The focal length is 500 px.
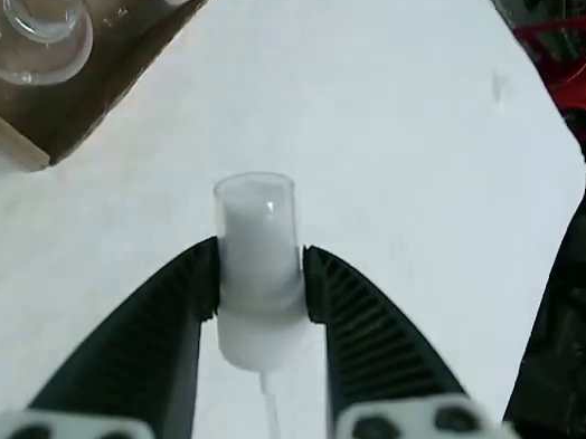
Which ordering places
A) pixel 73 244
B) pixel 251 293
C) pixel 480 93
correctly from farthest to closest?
pixel 480 93 → pixel 73 244 → pixel 251 293

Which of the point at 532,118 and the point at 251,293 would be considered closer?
the point at 251,293

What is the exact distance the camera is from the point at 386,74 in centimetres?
39.8

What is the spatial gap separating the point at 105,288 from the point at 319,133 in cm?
17.8

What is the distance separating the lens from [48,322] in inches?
9.90

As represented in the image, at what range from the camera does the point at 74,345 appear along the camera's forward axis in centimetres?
25.8

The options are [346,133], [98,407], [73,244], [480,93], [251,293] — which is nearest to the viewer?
[98,407]

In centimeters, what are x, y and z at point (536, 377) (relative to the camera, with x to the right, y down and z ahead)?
(70.6, 45.7, 148.2)

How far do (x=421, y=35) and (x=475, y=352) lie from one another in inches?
11.16

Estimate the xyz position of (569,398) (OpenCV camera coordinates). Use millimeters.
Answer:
(760, 491, 1403)

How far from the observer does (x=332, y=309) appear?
11.3 cm

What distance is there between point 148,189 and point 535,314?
418 mm

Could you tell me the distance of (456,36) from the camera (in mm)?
446

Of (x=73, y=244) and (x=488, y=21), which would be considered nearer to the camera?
(x=73, y=244)

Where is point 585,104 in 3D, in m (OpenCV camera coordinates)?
(0.805, -0.318, 1.387)

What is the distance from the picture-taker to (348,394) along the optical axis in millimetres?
88

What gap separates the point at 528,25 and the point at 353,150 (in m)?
1.652

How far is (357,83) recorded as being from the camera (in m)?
0.380

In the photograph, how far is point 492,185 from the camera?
476 millimetres

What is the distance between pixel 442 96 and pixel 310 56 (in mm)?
144

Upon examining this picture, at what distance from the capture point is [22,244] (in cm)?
24.5

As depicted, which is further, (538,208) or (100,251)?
(538,208)

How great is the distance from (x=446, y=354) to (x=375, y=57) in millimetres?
255
